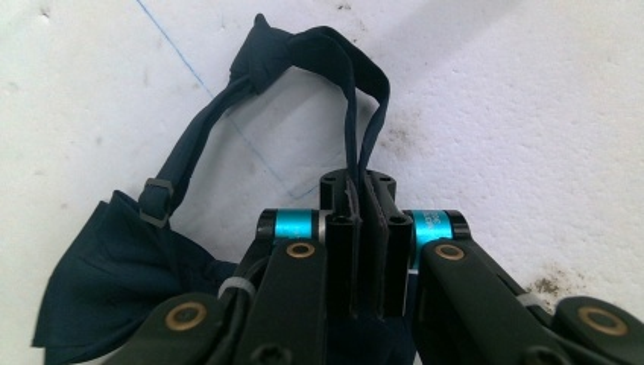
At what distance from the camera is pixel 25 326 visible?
112 millimetres

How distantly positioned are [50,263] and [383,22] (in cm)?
15.5

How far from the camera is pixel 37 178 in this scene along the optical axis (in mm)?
127

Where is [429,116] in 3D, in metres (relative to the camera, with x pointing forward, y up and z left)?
(0.121, 0.024, -0.039)

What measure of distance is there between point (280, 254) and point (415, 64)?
0.09 m

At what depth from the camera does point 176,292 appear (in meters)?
0.10

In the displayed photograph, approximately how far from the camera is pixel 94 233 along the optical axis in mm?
100

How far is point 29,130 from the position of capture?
0.13m

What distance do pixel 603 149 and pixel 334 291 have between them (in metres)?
0.11

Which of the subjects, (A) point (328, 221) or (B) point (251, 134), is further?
(B) point (251, 134)

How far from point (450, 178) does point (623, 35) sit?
8.4 cm

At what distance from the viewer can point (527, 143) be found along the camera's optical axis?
11.8 cm

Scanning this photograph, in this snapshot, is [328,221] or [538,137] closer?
[328,221]

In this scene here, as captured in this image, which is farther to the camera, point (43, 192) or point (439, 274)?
point (43, 192)

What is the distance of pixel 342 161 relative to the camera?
0.396 ft

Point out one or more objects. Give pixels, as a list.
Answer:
- dark navy bow tie [107, 303]

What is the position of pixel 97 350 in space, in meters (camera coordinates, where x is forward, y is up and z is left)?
(0.095, -0.049, 0.065)

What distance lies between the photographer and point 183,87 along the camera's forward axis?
0.420 feet
